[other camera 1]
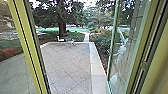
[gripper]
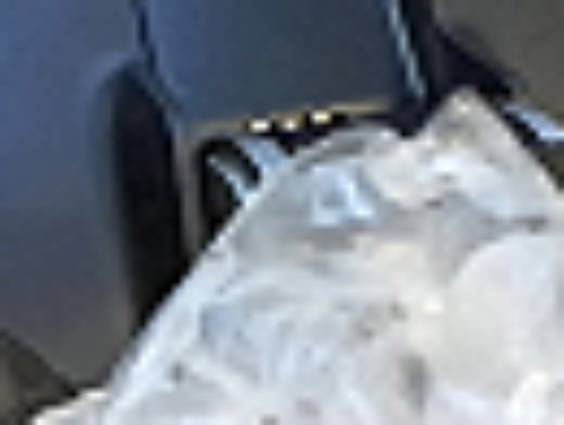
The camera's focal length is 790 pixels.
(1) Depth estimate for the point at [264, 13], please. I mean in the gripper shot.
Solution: 51.0 cm
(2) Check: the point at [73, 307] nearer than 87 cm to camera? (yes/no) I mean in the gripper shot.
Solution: yes
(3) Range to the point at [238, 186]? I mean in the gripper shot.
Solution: 36.0 cm
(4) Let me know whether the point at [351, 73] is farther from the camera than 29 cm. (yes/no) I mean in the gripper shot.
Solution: yes
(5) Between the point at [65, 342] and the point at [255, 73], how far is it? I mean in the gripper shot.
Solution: 20.9 cm
